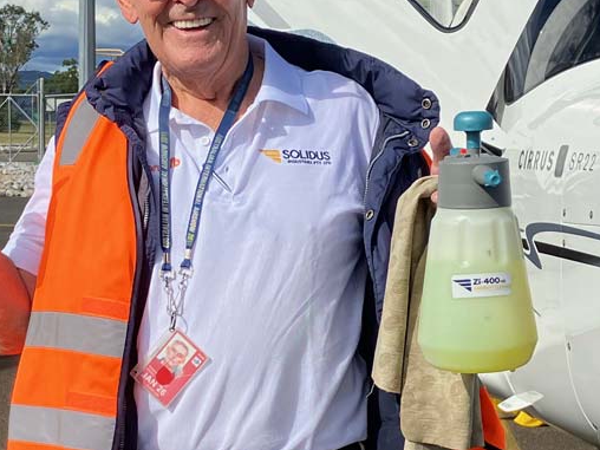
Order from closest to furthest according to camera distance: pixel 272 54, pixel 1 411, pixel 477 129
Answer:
pixel 477 129 → pixel 272 54 → pixel 1 411

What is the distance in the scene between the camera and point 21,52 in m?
69.5

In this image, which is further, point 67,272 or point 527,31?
point 527,31

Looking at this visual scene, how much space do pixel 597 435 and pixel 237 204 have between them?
1485mm

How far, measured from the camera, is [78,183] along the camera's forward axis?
2.00 m

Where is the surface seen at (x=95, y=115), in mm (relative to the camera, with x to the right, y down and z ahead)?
(-340, -182, 2069)

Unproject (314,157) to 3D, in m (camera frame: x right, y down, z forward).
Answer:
(0.02, -0.11, 2.04)

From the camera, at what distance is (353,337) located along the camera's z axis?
205 cm

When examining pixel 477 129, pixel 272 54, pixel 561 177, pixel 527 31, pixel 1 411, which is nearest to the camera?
pixel 477 129

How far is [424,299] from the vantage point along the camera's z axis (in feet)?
6.10

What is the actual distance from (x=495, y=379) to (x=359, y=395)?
1.85 meters

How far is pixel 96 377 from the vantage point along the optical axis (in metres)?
1.94

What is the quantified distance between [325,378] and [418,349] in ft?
0.52

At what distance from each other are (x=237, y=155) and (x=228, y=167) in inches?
1.0

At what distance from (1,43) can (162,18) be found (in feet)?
234

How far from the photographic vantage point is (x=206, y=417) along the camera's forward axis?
6.41 ft

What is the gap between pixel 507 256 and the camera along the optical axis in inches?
71.1

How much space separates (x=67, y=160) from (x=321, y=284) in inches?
18.2

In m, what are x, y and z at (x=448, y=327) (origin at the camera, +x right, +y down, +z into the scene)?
(0.21, 0.15, 1.81)

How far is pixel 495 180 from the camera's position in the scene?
179 cm

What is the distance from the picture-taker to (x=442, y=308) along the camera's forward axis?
5.96 feet

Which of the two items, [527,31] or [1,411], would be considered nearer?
[527,31]
